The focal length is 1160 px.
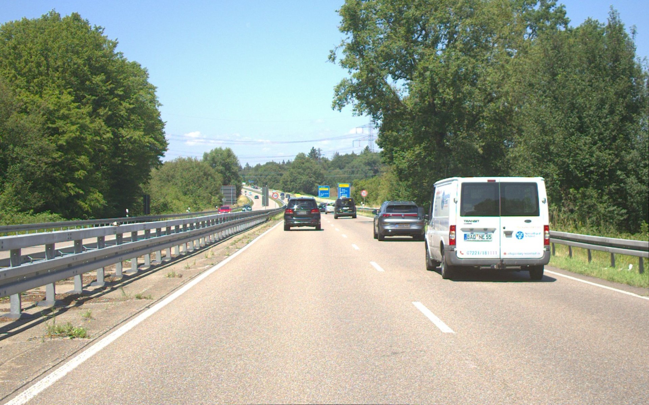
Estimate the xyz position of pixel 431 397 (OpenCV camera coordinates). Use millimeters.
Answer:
(863, 1562, 9162)

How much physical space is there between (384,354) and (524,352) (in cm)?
148

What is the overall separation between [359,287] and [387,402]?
12.5m

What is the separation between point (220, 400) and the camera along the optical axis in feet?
29.5

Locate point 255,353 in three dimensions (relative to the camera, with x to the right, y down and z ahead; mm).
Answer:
(-682, 1569, 11741)

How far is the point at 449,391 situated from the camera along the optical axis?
9387 millimetres

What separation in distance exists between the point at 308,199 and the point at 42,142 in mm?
26090

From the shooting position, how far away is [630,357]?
454 inches

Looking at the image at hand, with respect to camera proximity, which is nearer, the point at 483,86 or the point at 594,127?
the point at 594,127

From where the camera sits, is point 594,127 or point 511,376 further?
point 594,127

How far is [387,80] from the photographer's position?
75688 mm

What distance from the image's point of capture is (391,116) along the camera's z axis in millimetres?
77966

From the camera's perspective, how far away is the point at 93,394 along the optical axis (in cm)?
920

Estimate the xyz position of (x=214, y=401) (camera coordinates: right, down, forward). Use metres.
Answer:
(-0.83, 1.56, 8.93)

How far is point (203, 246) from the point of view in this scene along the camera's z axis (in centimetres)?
3672

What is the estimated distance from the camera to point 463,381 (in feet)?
32.6

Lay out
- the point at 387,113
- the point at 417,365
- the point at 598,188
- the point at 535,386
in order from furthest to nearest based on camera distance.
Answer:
the point at 387,113 > the point at 598,188 > the point at 417,365 > the point at 535,386

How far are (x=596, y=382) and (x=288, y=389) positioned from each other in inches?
105

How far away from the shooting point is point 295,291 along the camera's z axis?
20.4 meters

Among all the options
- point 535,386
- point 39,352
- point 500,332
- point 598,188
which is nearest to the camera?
point 535,386

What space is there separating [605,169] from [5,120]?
44120 millimetres

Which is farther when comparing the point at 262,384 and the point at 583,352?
the point at 583,352

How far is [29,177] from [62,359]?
66.2 m
